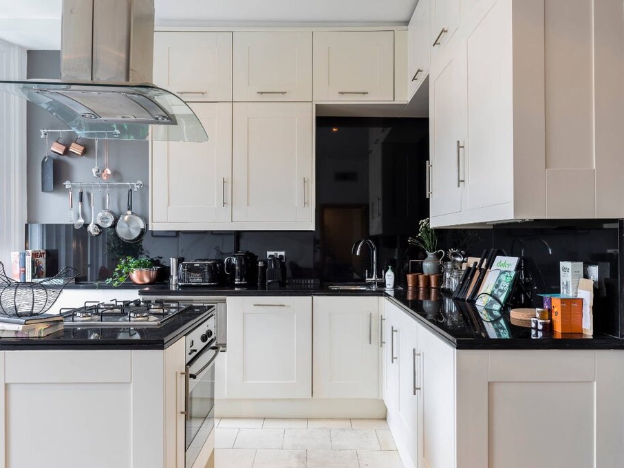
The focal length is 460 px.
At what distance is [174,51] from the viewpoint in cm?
333

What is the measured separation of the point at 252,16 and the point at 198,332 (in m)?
2.38

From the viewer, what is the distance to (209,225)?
3.37 metres

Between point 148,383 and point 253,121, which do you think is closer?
point 148,383

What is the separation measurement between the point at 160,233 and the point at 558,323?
116 inches

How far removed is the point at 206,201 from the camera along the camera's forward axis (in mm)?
3365

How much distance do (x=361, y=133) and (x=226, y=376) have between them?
2.12 m

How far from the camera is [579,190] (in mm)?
1569

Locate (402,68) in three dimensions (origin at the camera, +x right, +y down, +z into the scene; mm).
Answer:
(646, -1186, 3312)

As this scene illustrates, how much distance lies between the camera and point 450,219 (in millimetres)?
2384

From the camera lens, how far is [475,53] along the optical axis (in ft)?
6.32

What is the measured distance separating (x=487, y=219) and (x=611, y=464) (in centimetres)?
94

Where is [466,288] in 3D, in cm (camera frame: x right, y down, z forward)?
(90, 32, 268)

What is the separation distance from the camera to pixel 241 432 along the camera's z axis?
3052 mm

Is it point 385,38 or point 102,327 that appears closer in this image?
point 102,327

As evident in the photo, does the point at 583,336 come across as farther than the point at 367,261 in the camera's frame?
No

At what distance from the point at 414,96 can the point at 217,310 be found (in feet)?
6.52

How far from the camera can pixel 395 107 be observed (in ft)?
11.3

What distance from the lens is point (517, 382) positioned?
5.20 feet

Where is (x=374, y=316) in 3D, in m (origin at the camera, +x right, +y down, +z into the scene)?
(0.43, 0.56, 3.14)

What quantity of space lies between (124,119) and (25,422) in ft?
4.12
